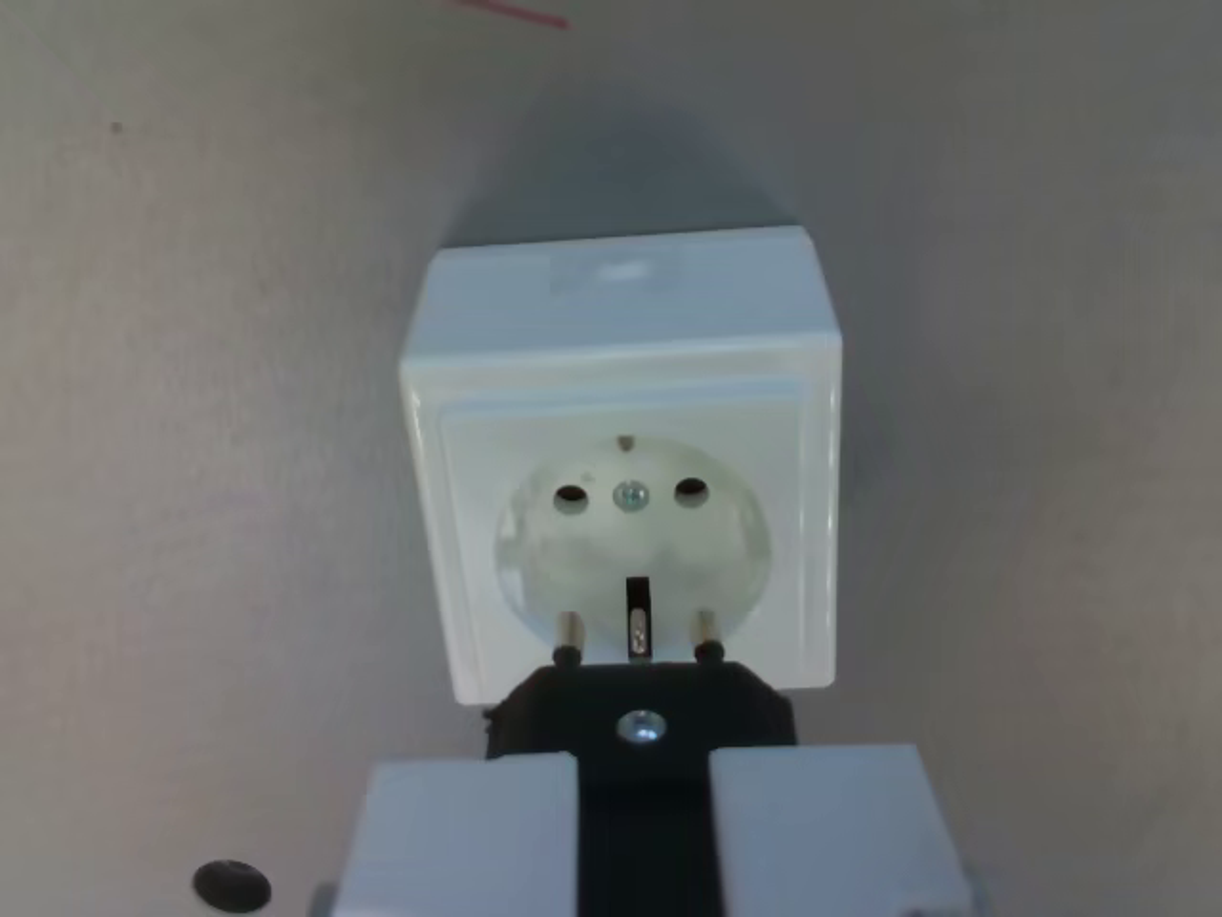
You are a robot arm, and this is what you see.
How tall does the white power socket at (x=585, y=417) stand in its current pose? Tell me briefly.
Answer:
Its top is 5.1 cm up.
